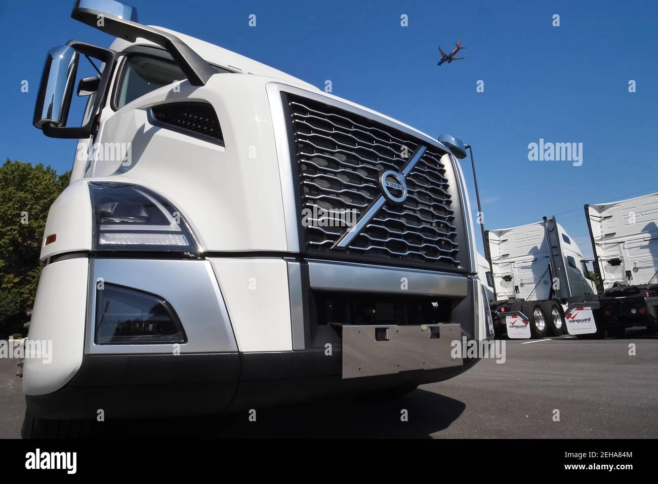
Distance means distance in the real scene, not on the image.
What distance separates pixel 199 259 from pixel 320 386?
0.75 m

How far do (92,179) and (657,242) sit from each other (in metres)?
13.6

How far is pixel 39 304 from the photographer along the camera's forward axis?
1.65 meters

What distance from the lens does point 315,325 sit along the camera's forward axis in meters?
1.94

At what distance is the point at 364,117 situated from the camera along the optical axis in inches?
100

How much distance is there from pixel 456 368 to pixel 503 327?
10795 millimetres

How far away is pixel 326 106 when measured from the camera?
239 cm

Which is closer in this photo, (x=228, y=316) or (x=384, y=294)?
(x=228, y=316)

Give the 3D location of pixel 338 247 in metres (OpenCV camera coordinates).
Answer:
(0.05, 0.03, 2.11)

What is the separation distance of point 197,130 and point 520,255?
13760 millimetres

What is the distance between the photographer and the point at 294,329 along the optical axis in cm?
183

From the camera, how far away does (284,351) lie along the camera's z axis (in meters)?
1.78

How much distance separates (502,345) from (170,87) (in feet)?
24.6

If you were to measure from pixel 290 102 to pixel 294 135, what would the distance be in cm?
21

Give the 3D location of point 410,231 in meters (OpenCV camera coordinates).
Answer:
(0.47, -0.06, 2.50)

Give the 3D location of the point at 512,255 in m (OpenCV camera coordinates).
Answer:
(6.02, 0.46, 14.36)

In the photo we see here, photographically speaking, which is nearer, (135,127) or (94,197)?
(94,197)

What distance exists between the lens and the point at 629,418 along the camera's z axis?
2.94 meters

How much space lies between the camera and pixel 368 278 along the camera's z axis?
6.99ft

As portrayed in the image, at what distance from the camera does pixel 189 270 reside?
1729mm

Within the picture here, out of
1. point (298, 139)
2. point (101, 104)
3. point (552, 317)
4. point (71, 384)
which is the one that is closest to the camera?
point (71, 384)

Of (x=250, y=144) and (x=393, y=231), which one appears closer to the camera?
(x=250, y=144)

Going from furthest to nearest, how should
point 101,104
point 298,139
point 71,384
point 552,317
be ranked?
point 552,317
point 101,104
point 298,139
point 71,384
